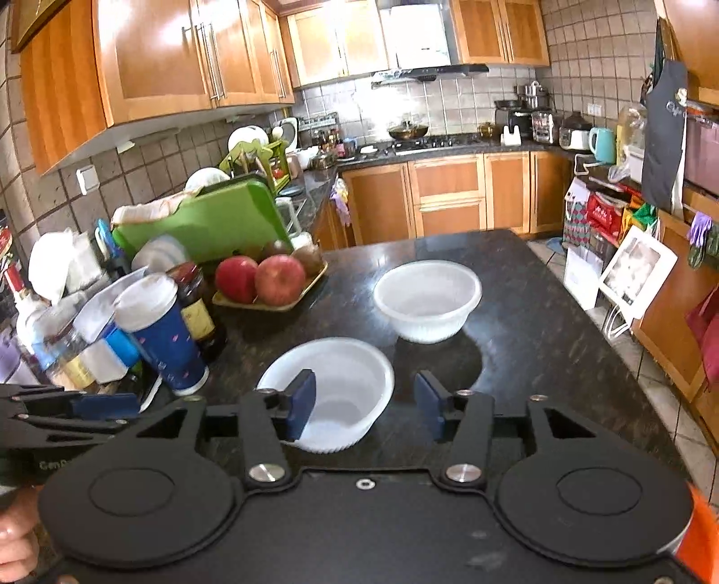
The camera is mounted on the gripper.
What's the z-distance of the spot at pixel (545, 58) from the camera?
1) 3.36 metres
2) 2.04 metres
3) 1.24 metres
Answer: 2)
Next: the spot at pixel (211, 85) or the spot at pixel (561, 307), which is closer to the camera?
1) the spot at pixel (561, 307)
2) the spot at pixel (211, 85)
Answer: 1)
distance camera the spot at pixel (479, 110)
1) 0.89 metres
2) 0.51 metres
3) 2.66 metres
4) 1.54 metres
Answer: 3)
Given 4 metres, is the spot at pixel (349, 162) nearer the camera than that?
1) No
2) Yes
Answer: 2)
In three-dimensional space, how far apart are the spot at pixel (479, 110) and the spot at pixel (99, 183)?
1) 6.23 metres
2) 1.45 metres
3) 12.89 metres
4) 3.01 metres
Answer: 4)
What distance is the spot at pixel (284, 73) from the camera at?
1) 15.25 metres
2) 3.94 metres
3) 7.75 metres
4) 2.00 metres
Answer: 4)
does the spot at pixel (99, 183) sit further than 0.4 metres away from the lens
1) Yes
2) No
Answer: 1)
